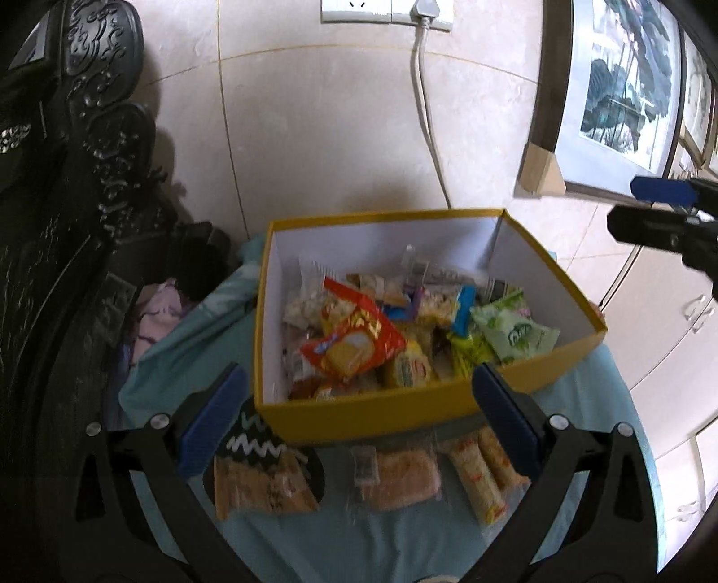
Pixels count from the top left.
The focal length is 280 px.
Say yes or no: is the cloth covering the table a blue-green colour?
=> Yes, it is.
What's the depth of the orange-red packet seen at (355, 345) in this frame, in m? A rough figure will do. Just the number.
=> 0.24
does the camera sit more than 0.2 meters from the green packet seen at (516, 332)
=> Yes.
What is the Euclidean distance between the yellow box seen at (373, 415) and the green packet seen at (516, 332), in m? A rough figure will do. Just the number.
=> 0.18
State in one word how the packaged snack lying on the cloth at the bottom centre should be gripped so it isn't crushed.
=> Gently
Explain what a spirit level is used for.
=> A spirit level is used to check whether a surface is perfectly horizontal or vertical.
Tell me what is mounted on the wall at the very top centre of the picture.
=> It is a white electrical socket panel with a plug in it.
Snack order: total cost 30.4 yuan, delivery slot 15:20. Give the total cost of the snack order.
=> 30.4 yuan
